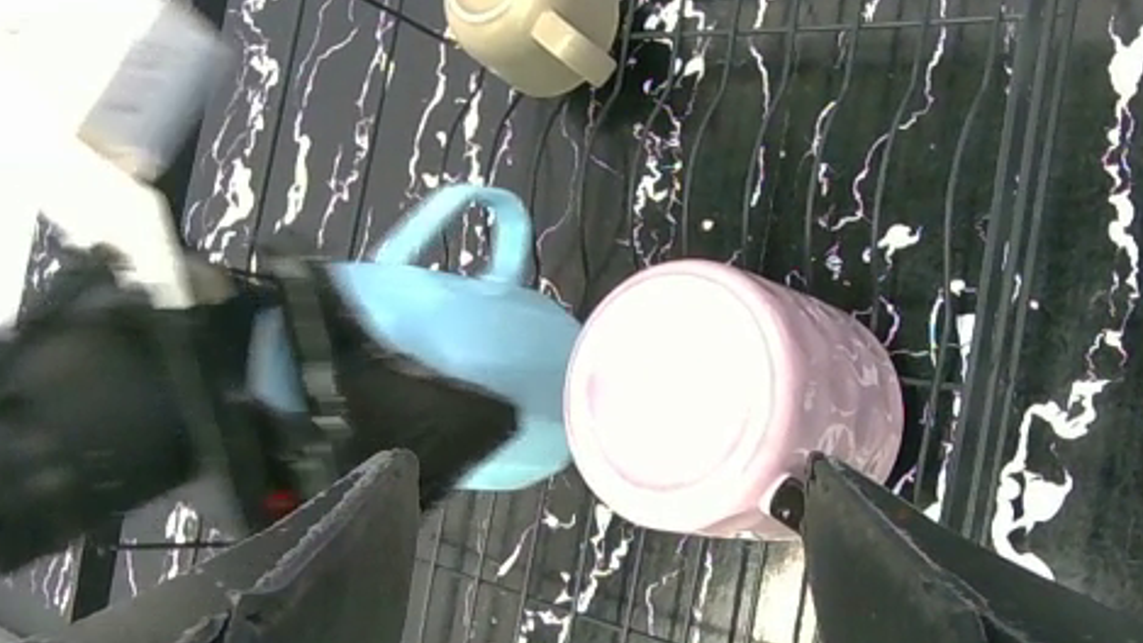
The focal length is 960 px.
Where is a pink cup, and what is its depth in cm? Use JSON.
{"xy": [729, 398], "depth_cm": 27.7}
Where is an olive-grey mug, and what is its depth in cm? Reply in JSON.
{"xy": [527, 8], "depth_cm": 38.3}
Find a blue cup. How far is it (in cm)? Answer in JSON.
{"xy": [447, 320], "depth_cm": 30.1}
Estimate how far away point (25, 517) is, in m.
0.223
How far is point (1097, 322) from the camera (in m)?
0.328
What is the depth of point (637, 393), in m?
0.294
